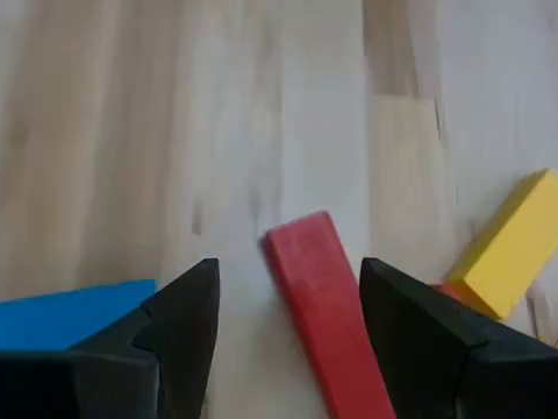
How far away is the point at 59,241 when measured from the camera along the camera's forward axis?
15.9 centimetres

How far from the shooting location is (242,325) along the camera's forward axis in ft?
0.539

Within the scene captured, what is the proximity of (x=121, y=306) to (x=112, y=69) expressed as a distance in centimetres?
11.8

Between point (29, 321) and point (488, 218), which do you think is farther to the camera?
point (488, 218)

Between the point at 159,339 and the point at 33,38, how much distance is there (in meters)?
0.190

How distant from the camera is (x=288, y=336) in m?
0.166

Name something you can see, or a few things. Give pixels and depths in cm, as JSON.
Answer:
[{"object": "red block", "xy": [324, 305], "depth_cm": 15.9}, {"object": "blue block", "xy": [49, 317], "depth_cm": 13.8}, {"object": "yellow block", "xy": [517, 239], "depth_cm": 18.2}]

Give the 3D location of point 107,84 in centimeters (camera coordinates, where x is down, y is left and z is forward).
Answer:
(-6.2, 8.5, 18.1)

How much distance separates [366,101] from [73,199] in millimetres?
154

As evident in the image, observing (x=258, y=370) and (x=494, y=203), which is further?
(x=494, y=203)

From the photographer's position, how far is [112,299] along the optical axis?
0.144 m

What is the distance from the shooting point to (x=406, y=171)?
198mm

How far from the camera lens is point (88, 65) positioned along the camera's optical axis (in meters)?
0.181

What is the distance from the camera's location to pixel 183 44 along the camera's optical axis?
0.194m

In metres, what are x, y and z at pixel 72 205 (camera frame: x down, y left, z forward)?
(-0.002, 0.093, 0.164)

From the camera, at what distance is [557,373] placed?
0.153 feet

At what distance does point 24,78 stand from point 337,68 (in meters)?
0.159

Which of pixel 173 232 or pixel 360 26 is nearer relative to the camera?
pixel 173 232
